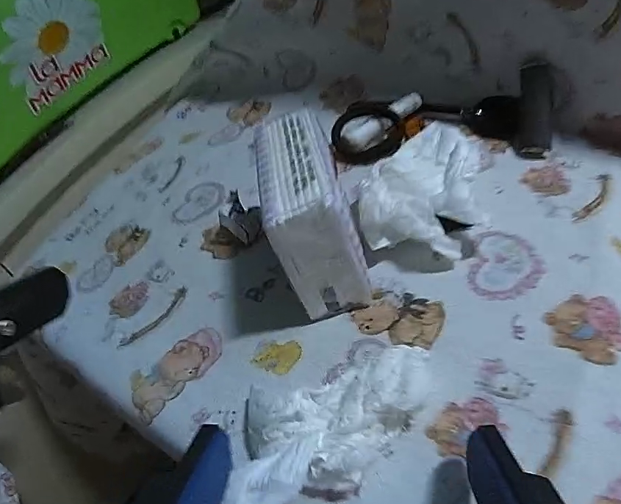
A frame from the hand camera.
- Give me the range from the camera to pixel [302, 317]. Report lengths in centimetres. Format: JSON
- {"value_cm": 17.8}
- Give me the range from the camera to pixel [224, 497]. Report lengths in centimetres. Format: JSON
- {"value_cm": 11.4}
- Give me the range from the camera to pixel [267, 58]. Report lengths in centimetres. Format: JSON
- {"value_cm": 30.5}
